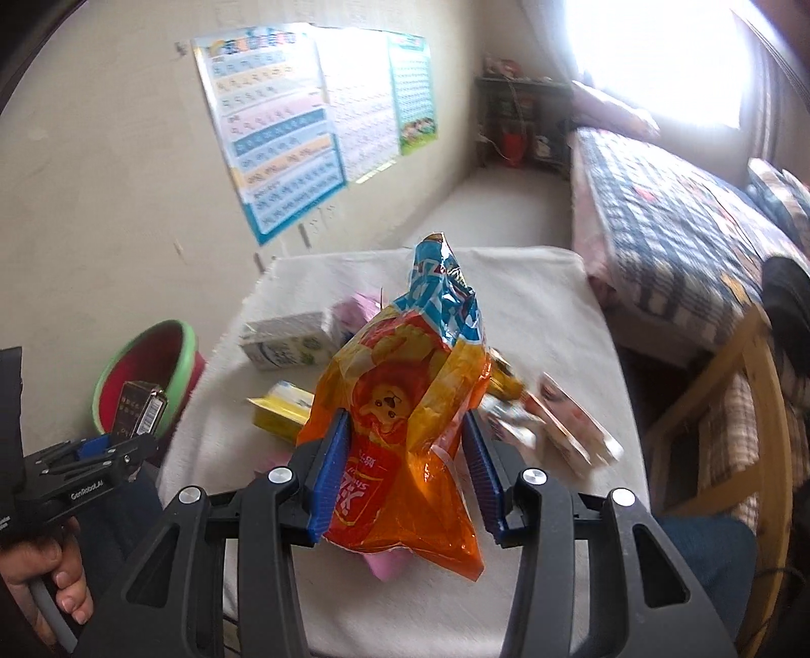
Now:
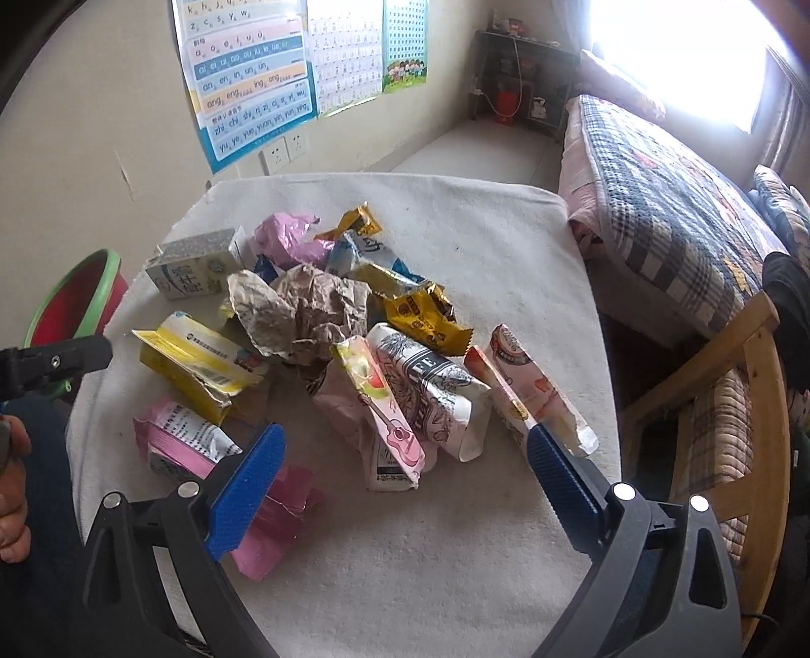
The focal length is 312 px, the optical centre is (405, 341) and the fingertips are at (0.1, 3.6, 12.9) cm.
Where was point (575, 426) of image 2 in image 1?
[605, 439]
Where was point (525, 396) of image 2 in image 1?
[567, 423]
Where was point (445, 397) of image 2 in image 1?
[516, 431]
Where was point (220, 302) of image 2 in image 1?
[318, 373]
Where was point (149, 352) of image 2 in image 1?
[265, 416]
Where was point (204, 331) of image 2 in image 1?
[311, 397]
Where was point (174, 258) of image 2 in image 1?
[270, 337]
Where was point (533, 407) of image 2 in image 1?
[573, 430]
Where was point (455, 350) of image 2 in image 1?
[514, 396]
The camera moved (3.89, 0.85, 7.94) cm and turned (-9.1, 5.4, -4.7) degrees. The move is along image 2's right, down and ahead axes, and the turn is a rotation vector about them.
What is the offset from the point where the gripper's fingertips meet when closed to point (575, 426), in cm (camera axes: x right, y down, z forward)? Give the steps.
In image 1: (605, 439)
Lens distortion: too large to triangulate
Estimated depth ≈ 17.0 cm
Right of the camera ≈ 10.7 cm
Down from the camera ≈ 5.3 cm
Offset = (right, down, depth) - fingertips = (10.7, 5.3, 17.0) - (0.1, 3.6, 12.9) = (10.6, 1.7, 4.1) cm
Between the fingers? no
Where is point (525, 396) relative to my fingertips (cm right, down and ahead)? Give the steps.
In image 1: (567, 423)
Lens distortion: too large to triangulate
Estimated depth ≈ 19.2 cm
Right of the camera ≈ 7.9 cm
Down from the camera ≈ 3.6 cm
Offset = (right, down, depth) - fingertips = (7.9, 3.6, 19.2) - (0.1, 3.6, 12.9) = (7.8, 0.0, 6.3) cm
Between the fingers? no
